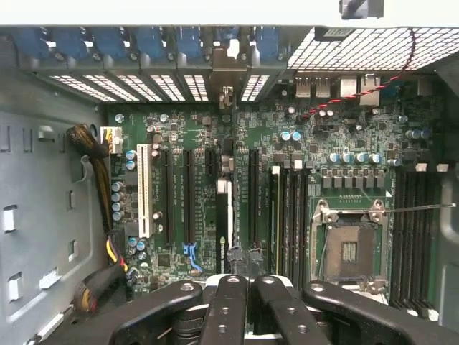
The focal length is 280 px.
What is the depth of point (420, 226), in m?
0.28
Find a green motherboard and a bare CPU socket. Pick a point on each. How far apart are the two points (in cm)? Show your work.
Green motherboard: pixel (180, 122), depth ~ 26.6 cm
Bare CPU socket: pixel (347, 249), depth ~ 27.6 cm
Offset in the image plane ~ 20.3 cm
Depth offset = 27.6 - 26.6 = 1.0 cm
Distance = sqrt(offset in the image plane**2 + depth offset**2) = sqrt(20.3**2 + 1.0**2) = 20.3 cm
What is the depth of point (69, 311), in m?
0.20
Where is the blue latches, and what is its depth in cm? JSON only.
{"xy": [150, 44], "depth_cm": 14.1}
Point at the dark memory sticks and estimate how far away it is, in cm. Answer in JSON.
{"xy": [290, 216], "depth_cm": 27.1}
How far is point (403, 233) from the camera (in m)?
0.28
